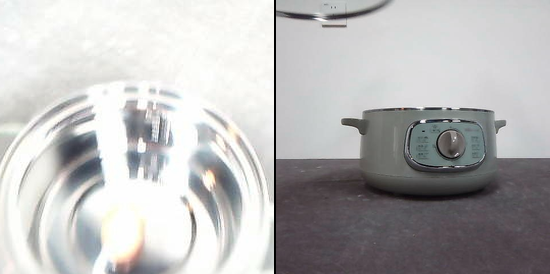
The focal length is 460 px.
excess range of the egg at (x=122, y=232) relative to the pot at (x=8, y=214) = 104 mm
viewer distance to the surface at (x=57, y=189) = 484 mm
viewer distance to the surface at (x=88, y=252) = 487 mm
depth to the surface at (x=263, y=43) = 662 mm
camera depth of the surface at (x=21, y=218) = 409 mm
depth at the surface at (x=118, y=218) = 508 mm
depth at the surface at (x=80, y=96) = 441 mm
